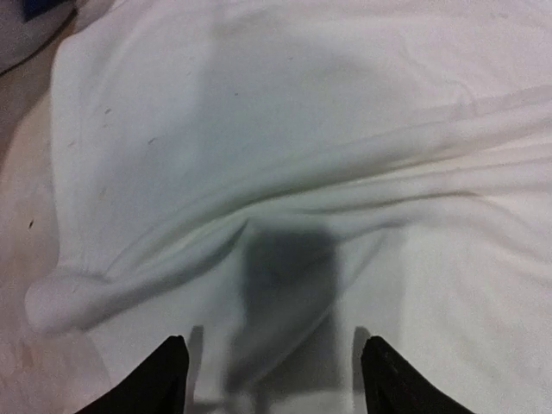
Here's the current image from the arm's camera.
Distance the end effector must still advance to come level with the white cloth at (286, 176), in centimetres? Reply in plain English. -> For the fingertips to be even with the white cloth at (286, 176), the arm must advance 4.9 centimetres.
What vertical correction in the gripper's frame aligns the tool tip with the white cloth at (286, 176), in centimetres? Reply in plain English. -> For the arm to point straight at the white cloth at (286, 176), its up/down shift in the gripper's own frame is 4.7 centimetres up.
